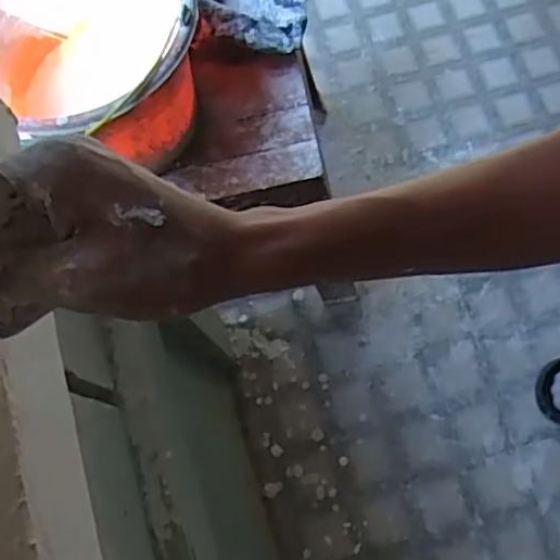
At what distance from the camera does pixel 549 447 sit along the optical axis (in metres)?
1.085

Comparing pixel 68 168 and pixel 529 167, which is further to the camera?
pixel 529 167

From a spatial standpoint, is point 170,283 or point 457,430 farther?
point 457,430

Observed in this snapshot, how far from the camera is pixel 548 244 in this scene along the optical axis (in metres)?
0.333

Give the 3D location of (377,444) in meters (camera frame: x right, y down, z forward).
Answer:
(0.174, 0.288, 1.141)

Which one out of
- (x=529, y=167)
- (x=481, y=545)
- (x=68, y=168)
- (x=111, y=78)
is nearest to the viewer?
(x=68, y=168)

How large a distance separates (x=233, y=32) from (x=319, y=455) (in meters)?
0.715

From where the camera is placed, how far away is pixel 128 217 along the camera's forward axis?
25.7 cm

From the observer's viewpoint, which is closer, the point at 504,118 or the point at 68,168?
the point at 68,168

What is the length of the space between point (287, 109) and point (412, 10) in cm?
77.5

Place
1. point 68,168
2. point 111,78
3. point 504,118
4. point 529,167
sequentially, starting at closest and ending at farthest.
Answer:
point 68,168 < point 529,167 < point 111,78 < point 504,118

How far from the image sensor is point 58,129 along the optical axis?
0.652 m

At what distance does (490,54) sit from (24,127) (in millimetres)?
1075

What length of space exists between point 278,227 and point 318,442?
92.3 cm

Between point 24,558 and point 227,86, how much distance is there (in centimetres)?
68.2

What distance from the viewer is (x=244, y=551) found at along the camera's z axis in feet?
3.605

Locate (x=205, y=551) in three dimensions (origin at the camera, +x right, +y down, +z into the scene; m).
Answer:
(-0.117, 0.441, 1.097)

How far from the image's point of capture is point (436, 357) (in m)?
1.170

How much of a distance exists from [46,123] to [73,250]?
0.442m

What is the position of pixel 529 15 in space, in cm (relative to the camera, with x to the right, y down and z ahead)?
(56.6, -60.1, 138.2)

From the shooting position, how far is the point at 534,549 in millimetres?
1041

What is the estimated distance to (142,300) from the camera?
0.860 ft

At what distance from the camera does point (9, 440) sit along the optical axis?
1.175 ft
